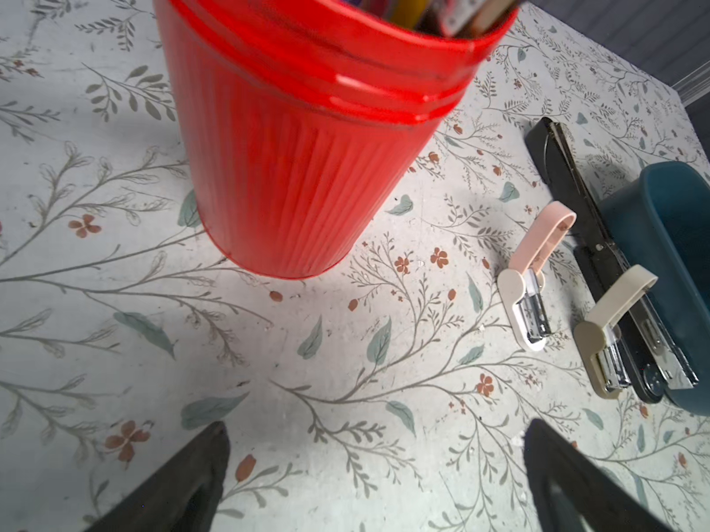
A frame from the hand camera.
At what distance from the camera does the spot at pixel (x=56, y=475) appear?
about 0.136 m

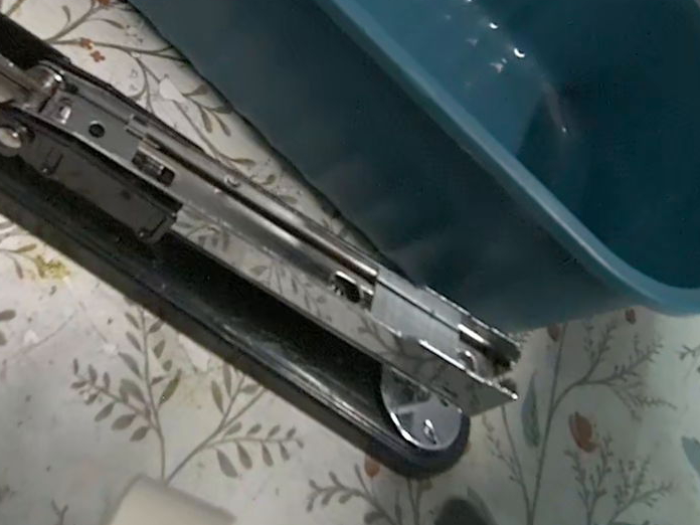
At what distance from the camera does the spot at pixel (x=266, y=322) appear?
about 0.180 m

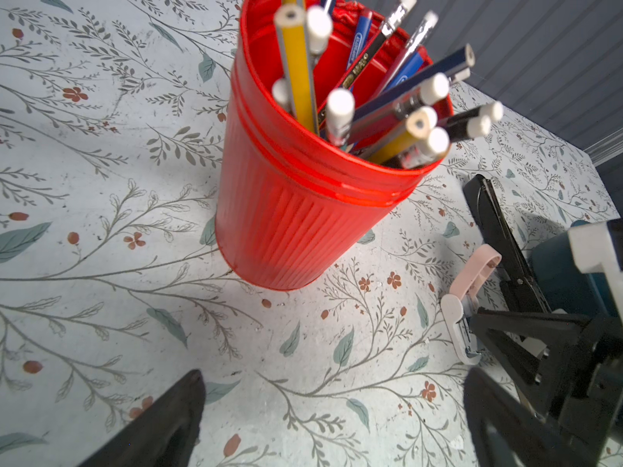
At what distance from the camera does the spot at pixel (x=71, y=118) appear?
about 0.218 m

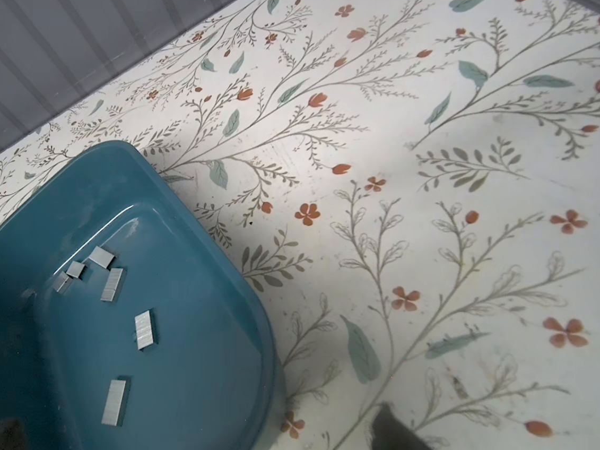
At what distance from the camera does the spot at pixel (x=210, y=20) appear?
about 0.435 m

